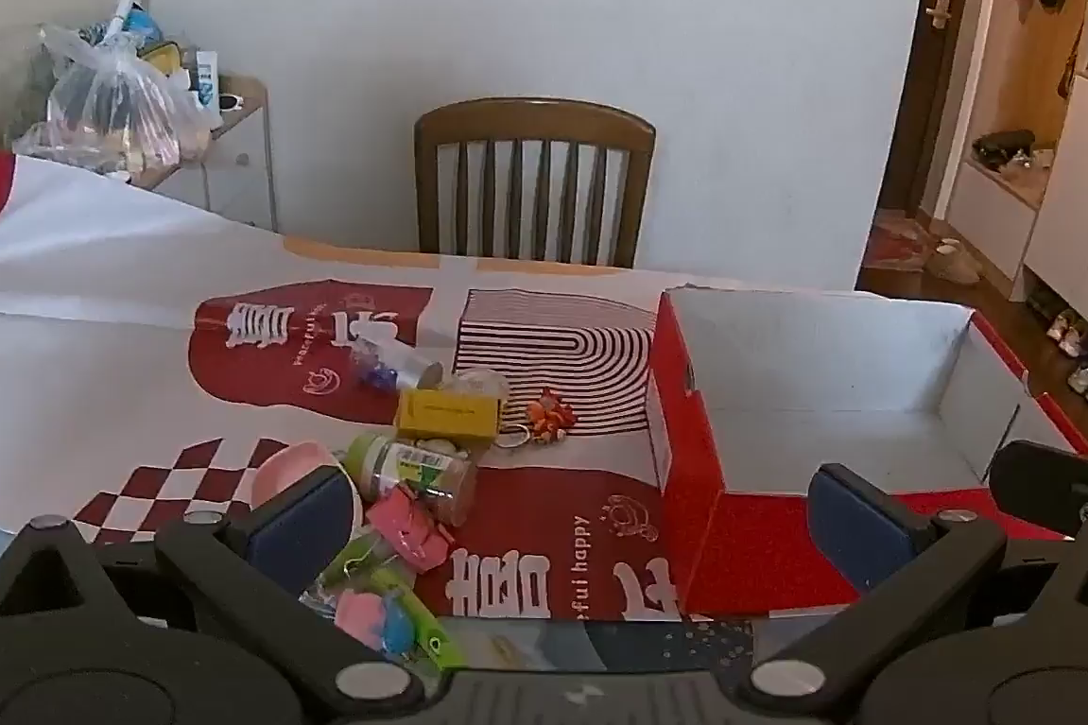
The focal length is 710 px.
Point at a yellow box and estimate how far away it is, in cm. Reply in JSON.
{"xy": [428, 413], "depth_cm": 47.9}
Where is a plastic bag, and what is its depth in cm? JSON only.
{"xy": [113, 114], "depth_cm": 82.6}
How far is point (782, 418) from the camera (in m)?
0.565
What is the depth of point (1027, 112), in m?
2.645
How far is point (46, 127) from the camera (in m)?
0.758
